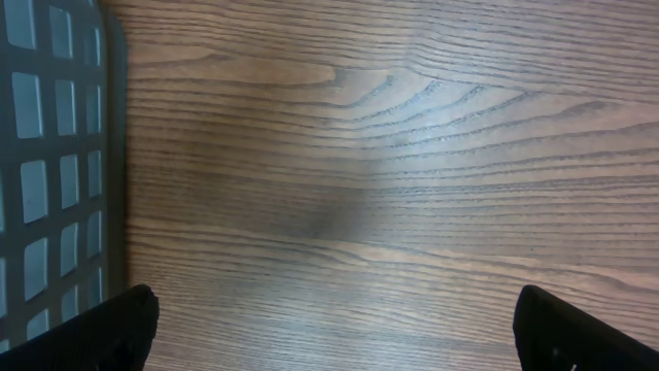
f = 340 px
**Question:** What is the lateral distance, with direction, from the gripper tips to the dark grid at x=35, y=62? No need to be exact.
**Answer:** Left 123 millimetres

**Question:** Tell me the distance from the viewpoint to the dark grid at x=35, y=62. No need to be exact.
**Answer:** 138 millimetres

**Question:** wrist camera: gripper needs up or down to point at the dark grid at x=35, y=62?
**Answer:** Up

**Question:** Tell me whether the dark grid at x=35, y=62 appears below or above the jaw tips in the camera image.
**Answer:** Above

